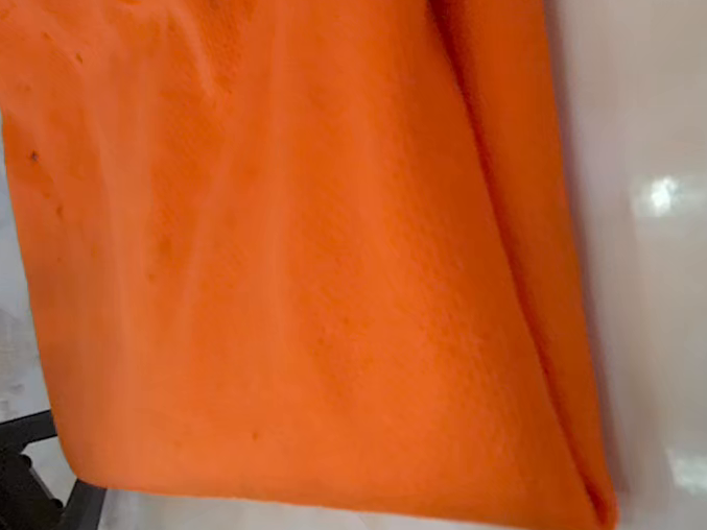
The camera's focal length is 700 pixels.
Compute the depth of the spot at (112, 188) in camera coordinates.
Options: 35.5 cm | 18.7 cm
18.7 cm
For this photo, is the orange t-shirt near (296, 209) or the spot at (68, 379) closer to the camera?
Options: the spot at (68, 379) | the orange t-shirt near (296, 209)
the orange t-shirt near (296, 209)
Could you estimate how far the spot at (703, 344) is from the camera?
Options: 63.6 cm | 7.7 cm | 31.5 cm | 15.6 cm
7.7 cm
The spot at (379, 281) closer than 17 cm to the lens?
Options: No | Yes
Yes
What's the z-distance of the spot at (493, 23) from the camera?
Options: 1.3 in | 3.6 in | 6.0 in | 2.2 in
3.6 in
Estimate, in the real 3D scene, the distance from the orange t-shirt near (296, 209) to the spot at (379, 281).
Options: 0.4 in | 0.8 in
0.8 in
